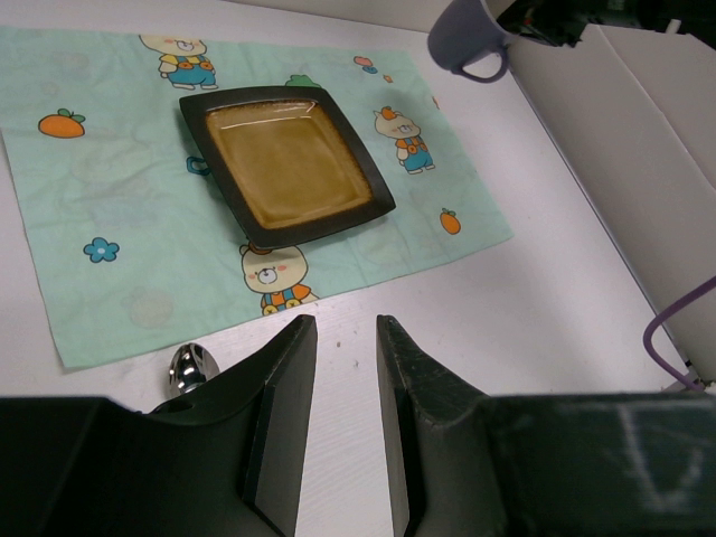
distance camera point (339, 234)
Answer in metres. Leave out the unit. 0.498
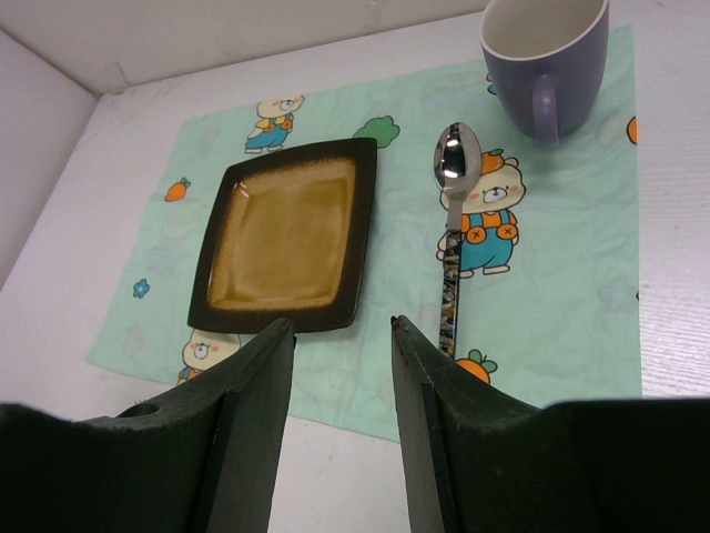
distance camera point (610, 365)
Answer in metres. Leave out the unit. 0.281
